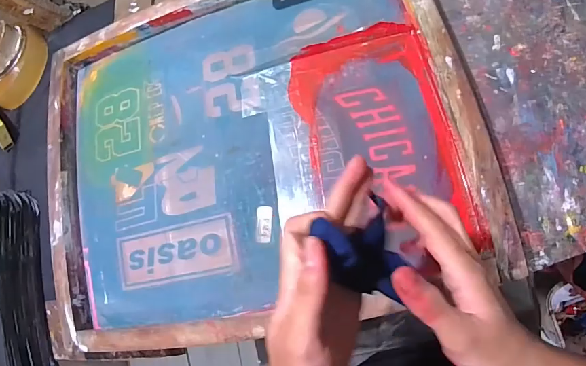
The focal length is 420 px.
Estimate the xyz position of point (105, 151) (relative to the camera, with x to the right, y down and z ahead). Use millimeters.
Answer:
(-263, -42, 546)

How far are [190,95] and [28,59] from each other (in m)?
0.341

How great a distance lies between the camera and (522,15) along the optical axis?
0.446 m

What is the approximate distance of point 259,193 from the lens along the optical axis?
18.82 inches

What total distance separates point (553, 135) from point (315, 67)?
0.297 m

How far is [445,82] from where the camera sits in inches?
16.39

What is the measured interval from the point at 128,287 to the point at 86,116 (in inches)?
10.28

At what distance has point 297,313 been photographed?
9.25 inches

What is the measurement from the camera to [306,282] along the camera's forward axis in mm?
237

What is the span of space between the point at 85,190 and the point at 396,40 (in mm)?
460

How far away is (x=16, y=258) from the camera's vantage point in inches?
19.63

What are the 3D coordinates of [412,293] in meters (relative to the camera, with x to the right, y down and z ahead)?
(0.071, 0.067, 0.238)

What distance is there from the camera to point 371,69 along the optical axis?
478 millimetres

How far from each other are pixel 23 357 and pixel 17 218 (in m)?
0.201

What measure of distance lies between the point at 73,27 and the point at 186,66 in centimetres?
29.5

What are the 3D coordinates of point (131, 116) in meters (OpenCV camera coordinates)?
(-0.225, -0.091, 0.546)

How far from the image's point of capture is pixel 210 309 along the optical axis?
1.533ft

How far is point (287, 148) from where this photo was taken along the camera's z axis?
1.577 ft
